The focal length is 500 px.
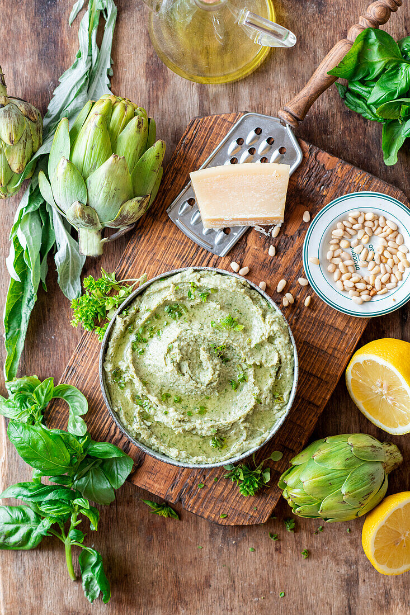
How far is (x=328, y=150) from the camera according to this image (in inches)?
95.3

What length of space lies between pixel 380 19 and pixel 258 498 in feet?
7.19

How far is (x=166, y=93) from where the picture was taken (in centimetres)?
245

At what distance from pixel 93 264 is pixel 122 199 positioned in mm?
453

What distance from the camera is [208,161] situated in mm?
2355

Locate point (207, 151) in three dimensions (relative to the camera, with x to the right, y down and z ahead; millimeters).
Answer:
(13, -745, 2375)

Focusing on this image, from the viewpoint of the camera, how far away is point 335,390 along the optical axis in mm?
2391

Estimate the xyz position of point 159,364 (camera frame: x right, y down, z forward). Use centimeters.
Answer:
(-19, 23, 204)

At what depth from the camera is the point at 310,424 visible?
2303 millimetres

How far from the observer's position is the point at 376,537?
87.0 inches

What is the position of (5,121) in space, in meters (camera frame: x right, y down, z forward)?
(-0.87, -0.81, 2.16)

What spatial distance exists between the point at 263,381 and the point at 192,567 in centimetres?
107

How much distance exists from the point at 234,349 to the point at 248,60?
138 centimetres

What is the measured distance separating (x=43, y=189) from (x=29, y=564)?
183 cm

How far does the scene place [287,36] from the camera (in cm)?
213

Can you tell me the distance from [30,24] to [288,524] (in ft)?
9.07

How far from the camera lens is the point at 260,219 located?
7.48ft

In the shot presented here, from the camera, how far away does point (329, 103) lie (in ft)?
7.91
